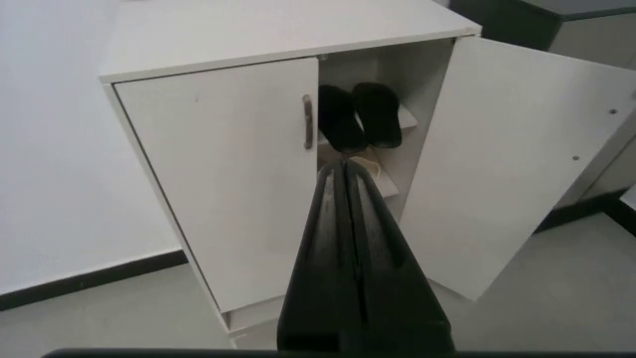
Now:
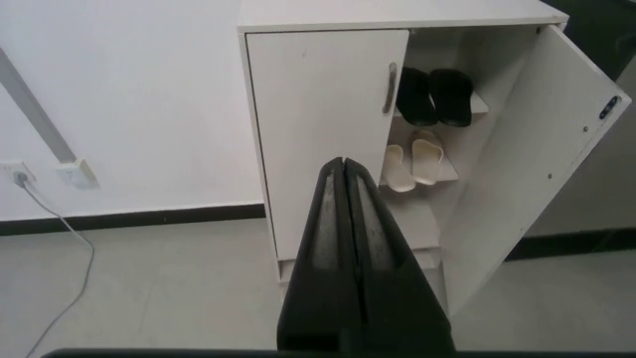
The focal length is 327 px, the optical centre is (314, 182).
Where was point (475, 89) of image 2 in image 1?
[402, 101]
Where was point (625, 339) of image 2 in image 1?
[570, 318]
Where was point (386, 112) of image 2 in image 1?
[308, 148]
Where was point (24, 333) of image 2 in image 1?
out of view
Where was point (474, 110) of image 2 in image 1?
[403, 125]
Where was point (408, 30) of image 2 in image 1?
[317, 57]
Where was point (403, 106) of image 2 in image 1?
[329, 131]
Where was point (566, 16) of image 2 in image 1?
[480, 27]
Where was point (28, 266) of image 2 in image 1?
out of view
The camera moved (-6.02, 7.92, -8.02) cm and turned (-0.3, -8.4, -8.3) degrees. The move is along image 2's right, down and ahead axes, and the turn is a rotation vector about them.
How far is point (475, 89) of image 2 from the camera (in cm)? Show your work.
Match in image 1: (402, 101)
Lens distortion: small
With the camera's turn undone = (402, 101) rotated by (0.3, 8.4, 8.3) degrees = (468, 113)
Disparity in y = 113 - 89 = 24 px
Pixels from centre = 113 - 182 = -69 px
Depth = (focal length · move down - pixels from centre · move ahead) / disparity = (327 · 7.92 - (-69) · (-8.02)) / 24 = (2589.84 - 553.38) / 24 = 2036.46 / 24 = 84.9 cm
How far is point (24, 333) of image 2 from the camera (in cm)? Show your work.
Match in image 1: out of view, so can't triangulate
Estimated depth ≈ 101.5 cm
